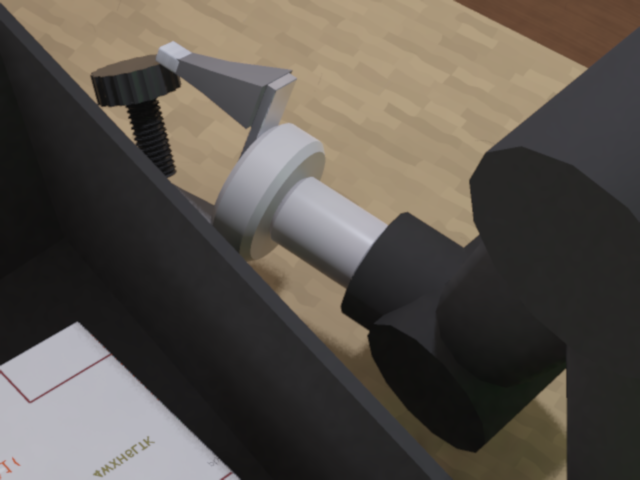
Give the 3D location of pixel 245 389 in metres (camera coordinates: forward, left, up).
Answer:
(0.648, 0.038, -0.076)

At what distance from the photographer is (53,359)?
2.008 feet

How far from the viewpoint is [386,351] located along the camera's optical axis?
654 millimetres

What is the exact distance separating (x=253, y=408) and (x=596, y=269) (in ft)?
1.082

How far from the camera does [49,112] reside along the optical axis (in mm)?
646

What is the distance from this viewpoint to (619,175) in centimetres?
33.3

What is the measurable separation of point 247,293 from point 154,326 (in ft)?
0.683

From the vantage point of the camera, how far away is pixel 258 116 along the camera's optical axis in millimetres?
663

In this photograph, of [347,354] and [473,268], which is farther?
[347,354]

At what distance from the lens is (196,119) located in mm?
861

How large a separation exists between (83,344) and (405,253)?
0.548 feet

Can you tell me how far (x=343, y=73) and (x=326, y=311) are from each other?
19.0 cm

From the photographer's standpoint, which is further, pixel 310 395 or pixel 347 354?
pixel 347 354

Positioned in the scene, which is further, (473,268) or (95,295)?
(95,295)

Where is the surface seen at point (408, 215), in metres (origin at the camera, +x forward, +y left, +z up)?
(0.668, -0.047, 0.013)

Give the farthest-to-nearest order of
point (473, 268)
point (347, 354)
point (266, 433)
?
1. point (347, 354)
2. point (266, 433)
3. point (473, 268)

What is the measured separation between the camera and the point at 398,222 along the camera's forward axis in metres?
0.656

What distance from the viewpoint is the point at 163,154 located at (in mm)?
716

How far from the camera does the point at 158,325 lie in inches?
28.71

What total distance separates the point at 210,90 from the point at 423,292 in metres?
0.157

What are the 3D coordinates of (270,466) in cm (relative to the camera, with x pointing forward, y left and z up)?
(70.4, 2.7, -12.6)

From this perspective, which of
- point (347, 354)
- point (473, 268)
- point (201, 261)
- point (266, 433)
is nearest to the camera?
point (473, 268)

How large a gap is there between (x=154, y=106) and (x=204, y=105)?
0.530 ft
